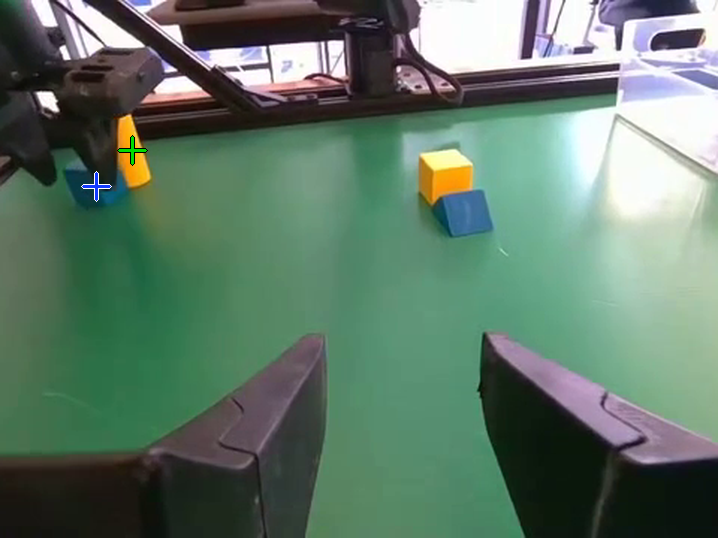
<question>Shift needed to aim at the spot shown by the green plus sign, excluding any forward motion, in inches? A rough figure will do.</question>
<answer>Left: 8 in, up: 0 in</answer>
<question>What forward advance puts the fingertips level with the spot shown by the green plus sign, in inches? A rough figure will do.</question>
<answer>12 in</answer>
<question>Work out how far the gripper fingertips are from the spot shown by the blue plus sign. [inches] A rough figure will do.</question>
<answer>14 in</answer>
